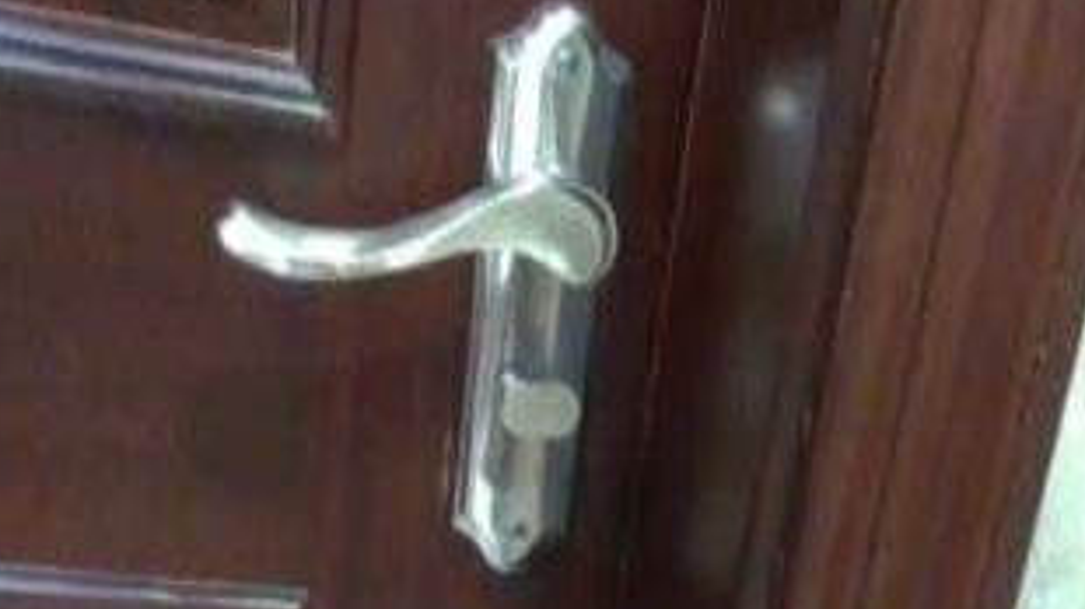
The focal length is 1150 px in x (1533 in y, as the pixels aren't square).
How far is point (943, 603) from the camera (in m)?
0.34
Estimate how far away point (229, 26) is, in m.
0.39
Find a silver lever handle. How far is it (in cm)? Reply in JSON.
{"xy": [547, 218], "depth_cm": 37.6}
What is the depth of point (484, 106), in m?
0.41
